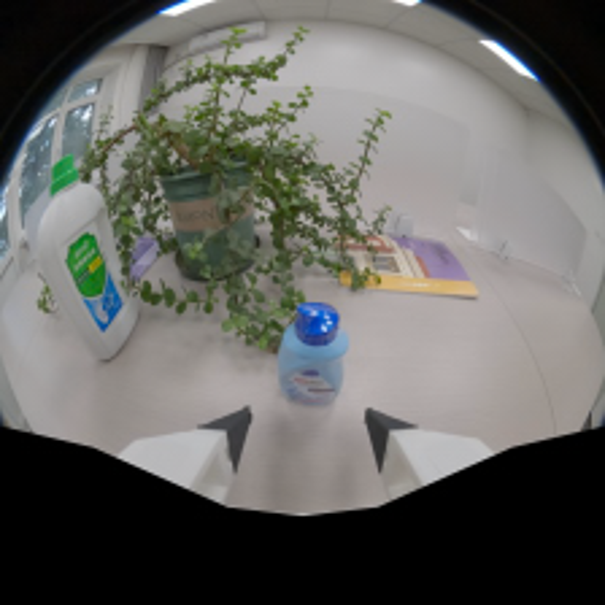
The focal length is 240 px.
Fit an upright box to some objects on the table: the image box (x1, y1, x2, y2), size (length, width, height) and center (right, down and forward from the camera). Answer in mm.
1. blue plastic bottle: [278, 302, 348, 405]; [47, 18, 114]; [7, 51, 173] mm

